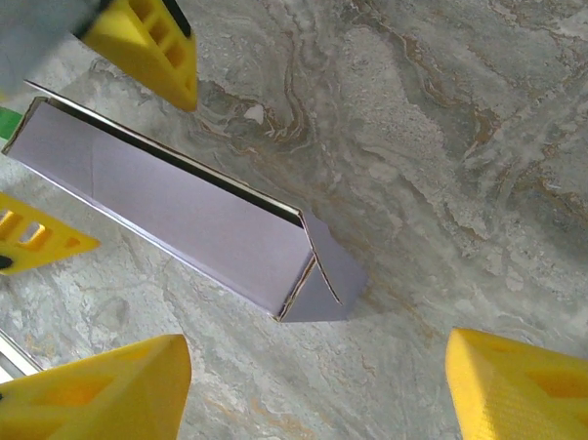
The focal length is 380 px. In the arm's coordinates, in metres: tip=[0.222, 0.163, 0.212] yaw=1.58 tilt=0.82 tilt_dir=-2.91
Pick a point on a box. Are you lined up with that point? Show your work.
Box: pixel (268, 250)
Spot straight below the gripper: (381, 346)
Error right in the image ≈ -0.035 m
Error up in the image ≈ 0.040 m
Image right, in the arm's axes = (cos(yaw), sin(yaw)) = (cos(1.58), sin(1.58)) = (-0.009, 1.000)
Image up, in the arm's axes = (-sin(yaw), cos(yaw)) = (-1.000, -0.009)
Move = error right × image right + error up × image up = -0.035 × (-0.009, 1.000) + 0.040 × (-1.000, -0.009) = (-0.040, -0.035) m
New position = tip + move = (0.222, 0.163) + (-0.040, -0.035) = (0.182, 0.128) m
Distance to move = √((-0.040)² + (-0.035)²) = 0.053 m
Lined up (within 0.02 m)? 0.053 ≥ 0.02, so no
